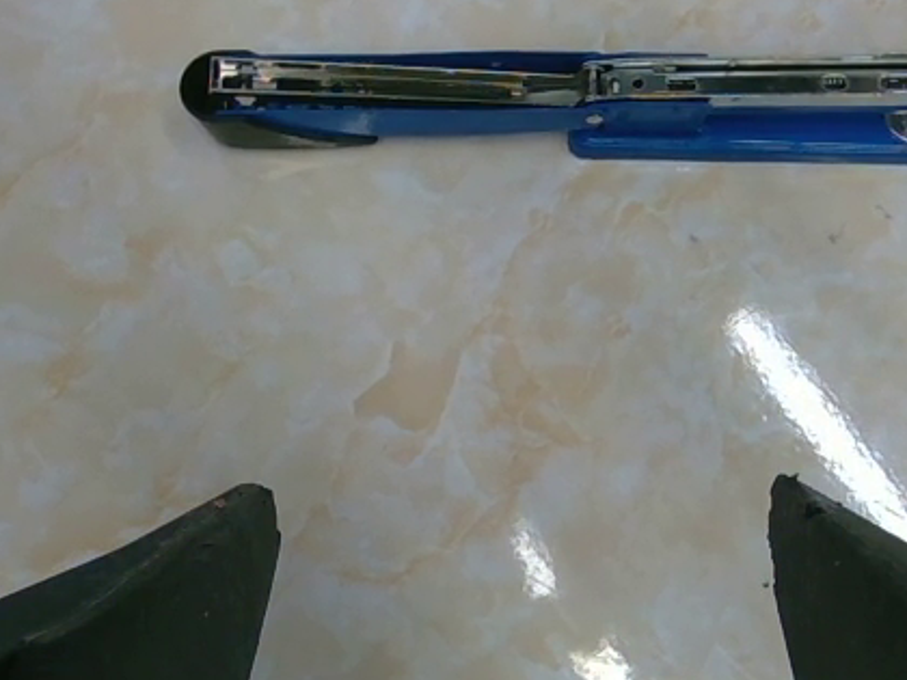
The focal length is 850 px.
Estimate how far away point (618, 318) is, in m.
0.311
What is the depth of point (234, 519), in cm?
12.9
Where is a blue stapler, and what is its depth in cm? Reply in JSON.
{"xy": [882, 109], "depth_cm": 30.9}
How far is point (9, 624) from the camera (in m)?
0.085
